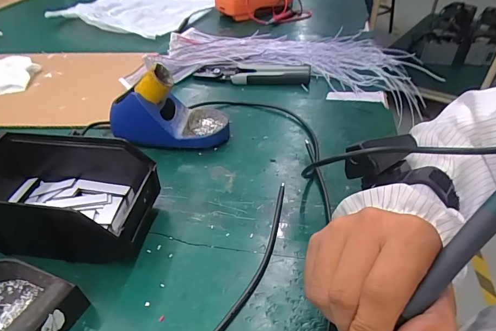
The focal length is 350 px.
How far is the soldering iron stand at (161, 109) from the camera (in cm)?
45.0
